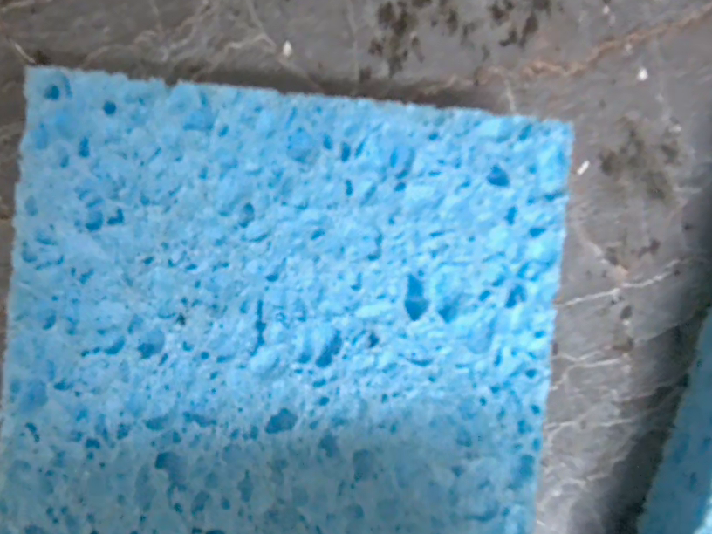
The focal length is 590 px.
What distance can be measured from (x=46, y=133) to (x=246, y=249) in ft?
0.102

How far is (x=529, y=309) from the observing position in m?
0.085

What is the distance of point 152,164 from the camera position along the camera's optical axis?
7.8cm

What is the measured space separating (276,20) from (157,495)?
0.238ft

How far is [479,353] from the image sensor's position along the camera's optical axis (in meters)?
0.083

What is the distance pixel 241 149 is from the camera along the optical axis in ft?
0.264

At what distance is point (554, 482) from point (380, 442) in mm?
39

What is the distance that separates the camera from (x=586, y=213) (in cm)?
10.8

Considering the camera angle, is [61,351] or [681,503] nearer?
[61,351]

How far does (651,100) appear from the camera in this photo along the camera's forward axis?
0.112 meters

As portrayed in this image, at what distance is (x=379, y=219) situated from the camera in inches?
3.26

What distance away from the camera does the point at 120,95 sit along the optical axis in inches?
3.08

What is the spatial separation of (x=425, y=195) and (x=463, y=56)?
3.2 centimetres

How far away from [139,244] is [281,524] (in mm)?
40

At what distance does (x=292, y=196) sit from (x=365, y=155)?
0.037 ft

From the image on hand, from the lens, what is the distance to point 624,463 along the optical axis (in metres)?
0.105

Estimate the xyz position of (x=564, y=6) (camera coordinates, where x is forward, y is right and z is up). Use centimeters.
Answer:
(11.0, 3.2, 3.9)

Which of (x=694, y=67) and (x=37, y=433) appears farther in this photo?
(x=694, y=67)

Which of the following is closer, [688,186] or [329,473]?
[329,473]

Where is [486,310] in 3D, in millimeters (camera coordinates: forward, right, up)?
(84, 17, -6)

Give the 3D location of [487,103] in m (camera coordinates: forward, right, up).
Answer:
(0.106, 0.020, 0.024)
